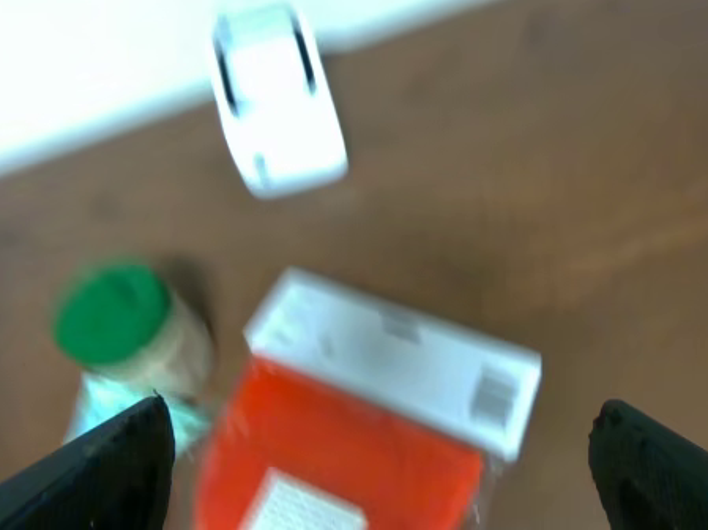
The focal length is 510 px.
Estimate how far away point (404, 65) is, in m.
0.58
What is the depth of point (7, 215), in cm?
50.9
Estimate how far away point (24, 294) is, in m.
0.45
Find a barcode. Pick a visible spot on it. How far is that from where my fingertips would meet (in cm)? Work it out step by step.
Where the fingertips would meet: at (379, 426), depth ~ 9.5 cm
Barcode: at (492, 403), depth ~ 33.4 cm
Forward = object depth - fingertip depth = 33.4 - 9.5 = 23.9 cm
Right of the fingertips ~ 7.2 cm
Down from the fingertips ~ 6.9 cm
Straight-line distance = sqrt(forward**2 + right**2 + down**2) = sqrt(23.9**2 + 7.2**2 + 6.9**2) = 25.9 cm
